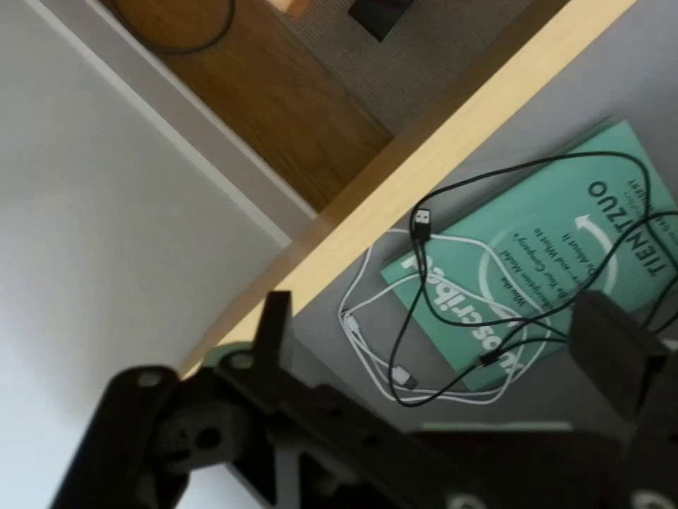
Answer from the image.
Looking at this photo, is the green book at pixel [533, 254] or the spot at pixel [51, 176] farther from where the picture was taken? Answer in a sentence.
The spot at pixel [51, 176] is farther.
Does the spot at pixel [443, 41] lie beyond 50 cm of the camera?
Yep
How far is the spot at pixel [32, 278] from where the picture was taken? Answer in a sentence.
It's roughly 53.0 cm from the lens.
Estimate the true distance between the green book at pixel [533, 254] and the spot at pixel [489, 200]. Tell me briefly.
Around 6.0 cm.
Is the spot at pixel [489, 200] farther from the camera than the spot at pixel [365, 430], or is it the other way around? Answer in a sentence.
The spot at pixel [489, 200] is the more distant one.
